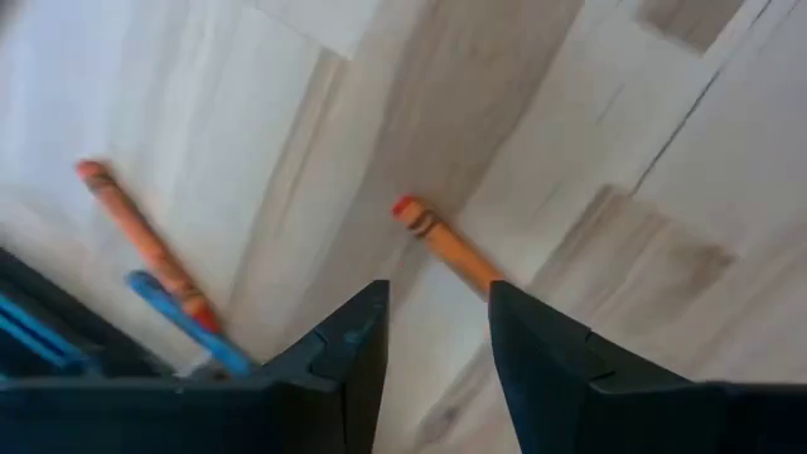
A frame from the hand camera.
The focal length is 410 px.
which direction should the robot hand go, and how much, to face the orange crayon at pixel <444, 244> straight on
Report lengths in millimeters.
Right by 3 millimetres / up by 2 millimetres.
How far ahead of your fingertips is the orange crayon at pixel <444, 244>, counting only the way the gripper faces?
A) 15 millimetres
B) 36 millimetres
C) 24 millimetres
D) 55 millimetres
B
